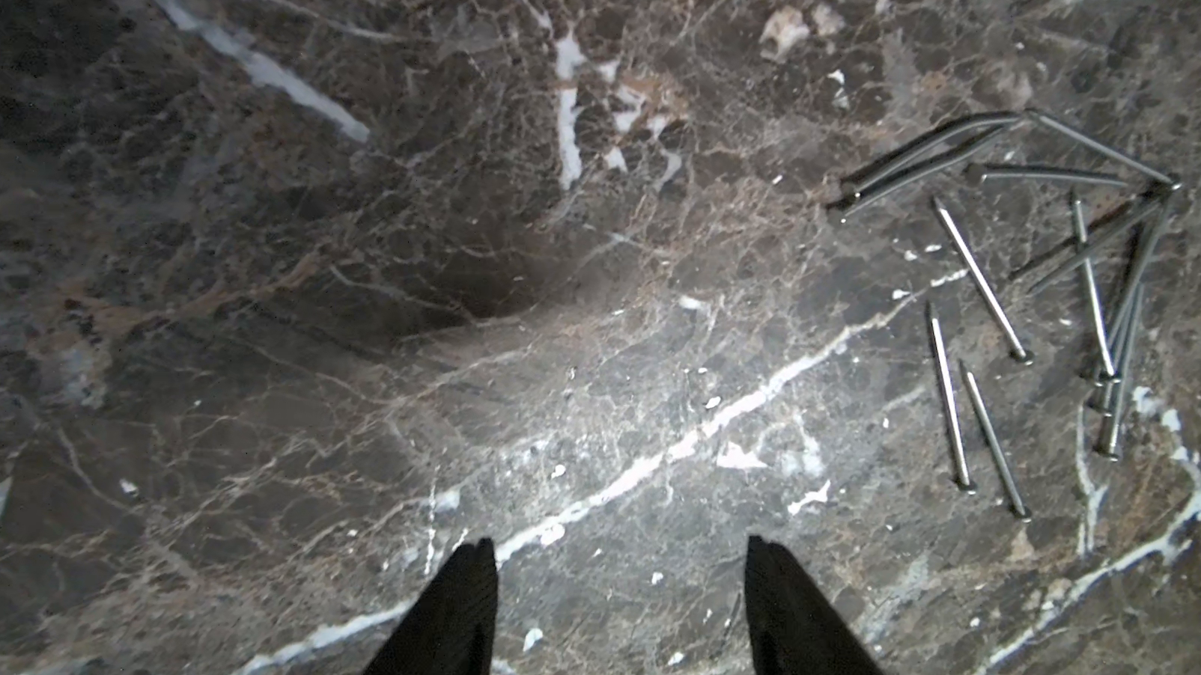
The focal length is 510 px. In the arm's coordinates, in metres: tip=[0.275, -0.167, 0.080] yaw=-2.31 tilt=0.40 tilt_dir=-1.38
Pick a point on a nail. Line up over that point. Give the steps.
Nail: at (1022, 357)
Where the gripper would land: (572, 419)
Offset right in the image ≈ 0.170 m
Offset up in the image ≈ 0.009 m
Image right, in the arm's axes = (cos(yaw), sin(yaw)) = (cos(-2.31), sin(-2.31)) = (-0.674, -0.739)
Image up, in the arm's axes = (-sin(yaw), cos(yaw)) = (0.739, -0.674)
Move = offset right × image right + offset up × image up = 0.170 × (-0.674, -0.739) + 0.009 × (0.739, -0.674) = (-0.108, -0.132) m
New position = tip + move = (0.275, -0.167) + (-0.108, -0.132) = (0.167, -0.299) m
Distance to move = √((-0.108)² + (-0.132)²) = 0.171 m
Lined up before moving (within 0.02 m)? 0.171 ≥ 0.02, so no
